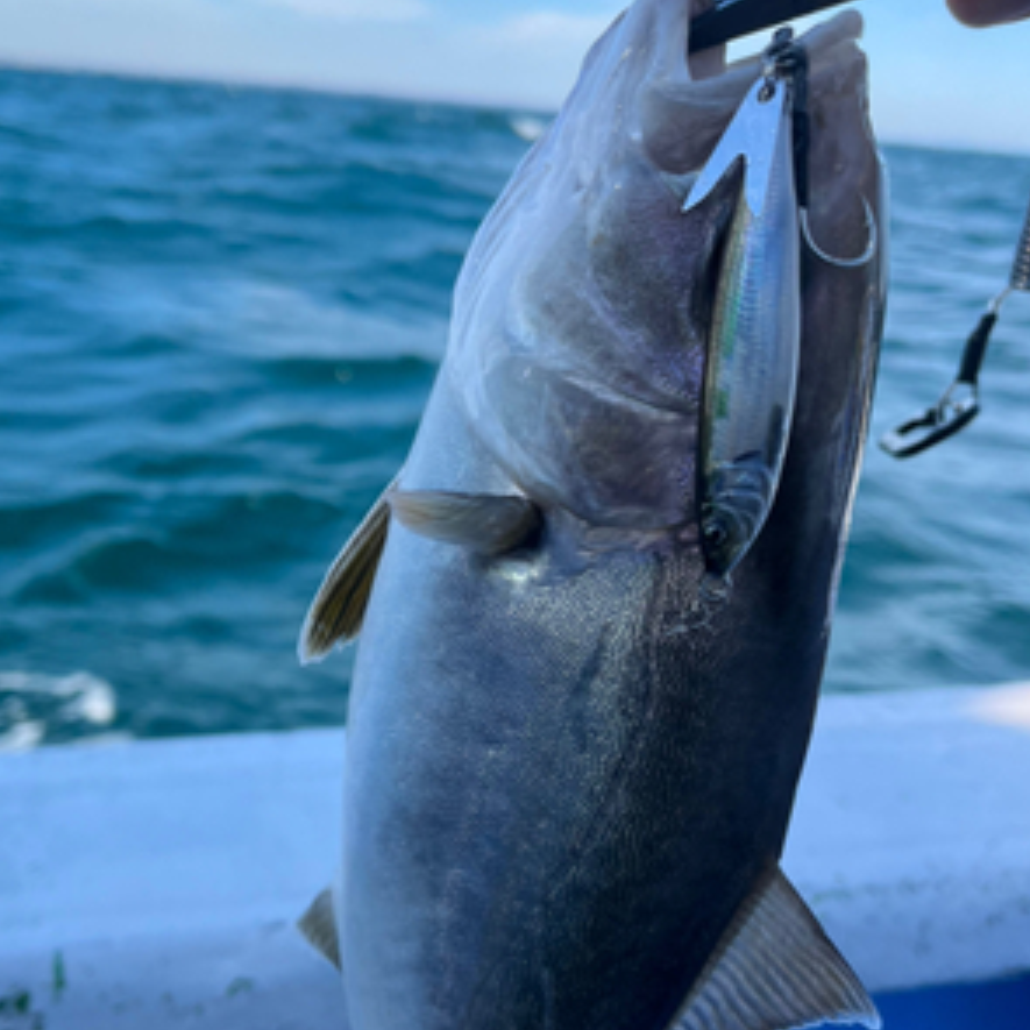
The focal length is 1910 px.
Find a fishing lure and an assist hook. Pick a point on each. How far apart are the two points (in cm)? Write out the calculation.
Fishing lure: at (752, 312), depth: about 36.6 cm
Assist hook: at (801, 134), depth: about 38.4 cm
Gap across the image: about 4.1 cm
Depth gap = 38.4 - 36.6 = 1.8 cm
Distance = sqrt(gap across the image^2 + depth gap^2) = sqrt(4.1^2 + 1.8^2) = 4.5 cm
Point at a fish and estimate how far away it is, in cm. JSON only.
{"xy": [584, 682], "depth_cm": 39.0}
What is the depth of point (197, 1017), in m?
0.547
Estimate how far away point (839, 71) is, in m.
0.388
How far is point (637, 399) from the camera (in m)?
0.395
